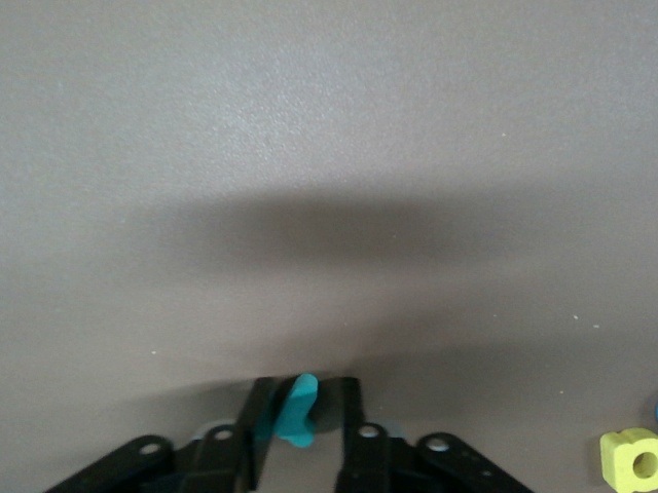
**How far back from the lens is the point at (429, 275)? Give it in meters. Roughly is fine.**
Close to 0.15 meters.

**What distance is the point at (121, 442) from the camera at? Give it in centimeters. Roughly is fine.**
16 centimeters.

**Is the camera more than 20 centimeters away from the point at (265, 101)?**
no

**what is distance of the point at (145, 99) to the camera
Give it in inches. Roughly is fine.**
Roughly 5 inches from the viewpoint.

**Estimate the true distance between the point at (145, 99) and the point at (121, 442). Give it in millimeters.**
My estimate is 132 millimeters.

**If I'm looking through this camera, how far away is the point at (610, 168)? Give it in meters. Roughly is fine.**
About 0.14 meters.

